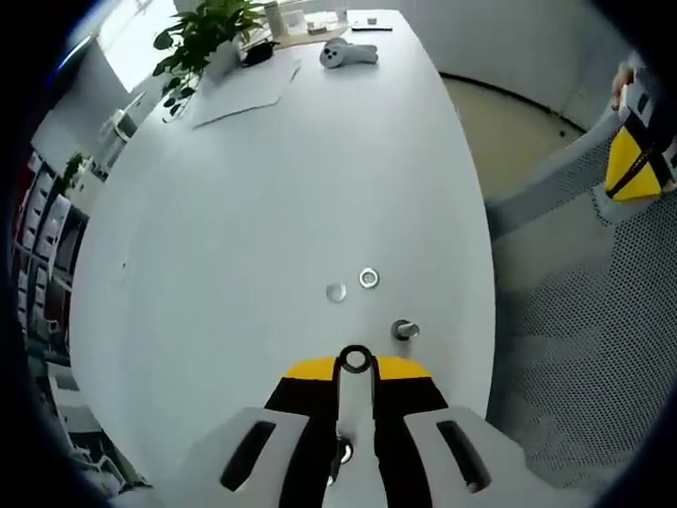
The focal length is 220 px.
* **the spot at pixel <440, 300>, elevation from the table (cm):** 0.0
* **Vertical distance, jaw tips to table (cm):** 7.7
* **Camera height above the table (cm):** 21.0
